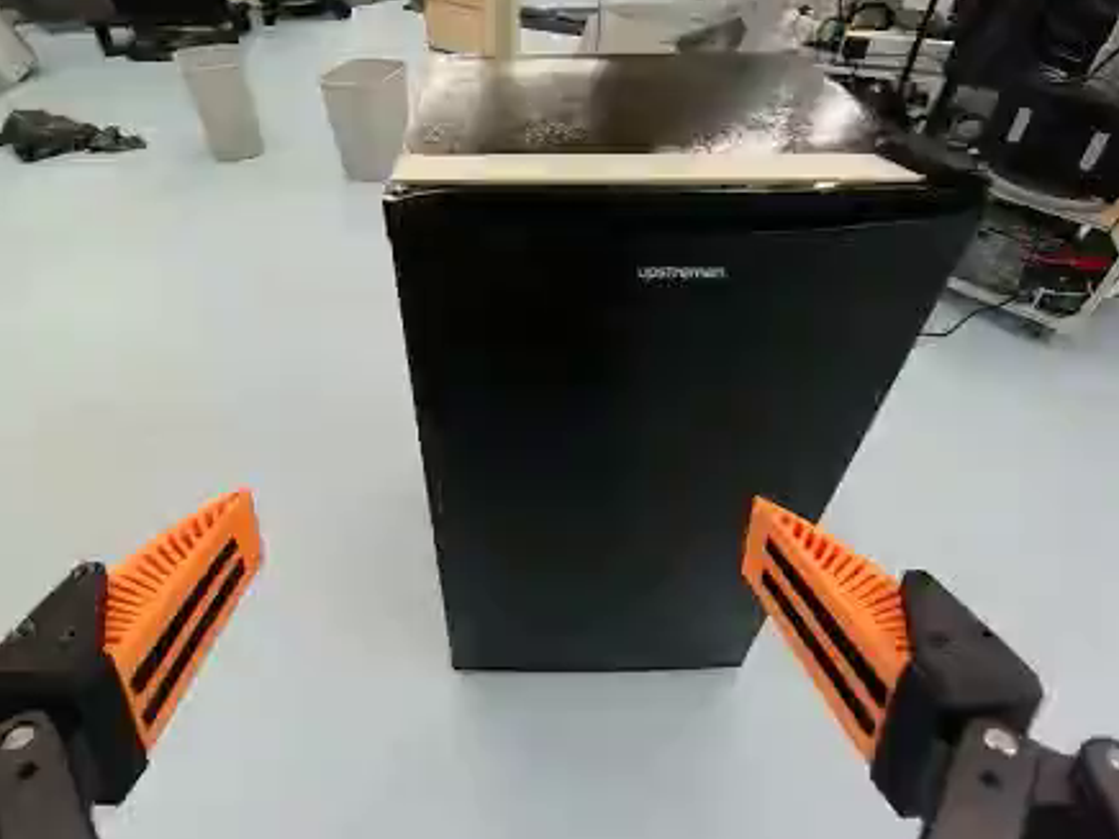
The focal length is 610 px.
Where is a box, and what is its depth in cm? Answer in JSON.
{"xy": [676, 260], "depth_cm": 48.9}
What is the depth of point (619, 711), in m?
0.91
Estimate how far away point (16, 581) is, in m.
1.07
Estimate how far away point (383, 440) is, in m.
1.33
